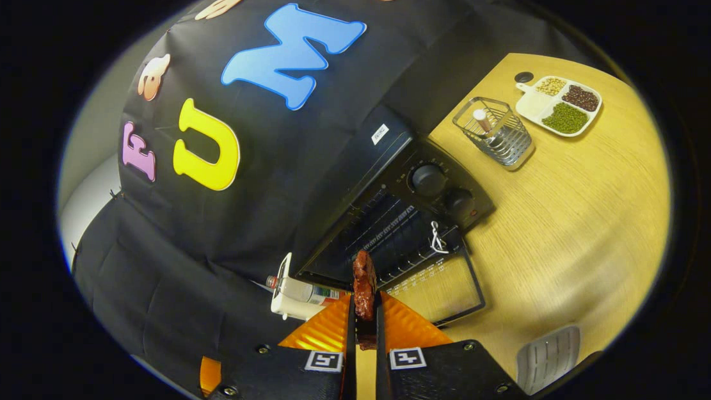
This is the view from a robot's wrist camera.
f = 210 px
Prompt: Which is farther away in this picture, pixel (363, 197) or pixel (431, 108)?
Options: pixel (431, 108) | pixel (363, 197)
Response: pixel (431, 108)

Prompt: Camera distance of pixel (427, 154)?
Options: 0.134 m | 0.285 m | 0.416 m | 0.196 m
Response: 0.196 m

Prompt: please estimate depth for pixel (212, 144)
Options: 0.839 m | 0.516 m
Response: 0.516 m

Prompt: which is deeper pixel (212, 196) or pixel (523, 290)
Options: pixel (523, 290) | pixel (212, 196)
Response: pixel (212, 196)

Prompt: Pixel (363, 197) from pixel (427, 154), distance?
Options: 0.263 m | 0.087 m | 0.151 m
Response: 0.087 m

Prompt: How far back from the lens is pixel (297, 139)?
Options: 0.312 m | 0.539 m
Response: 0.539 m

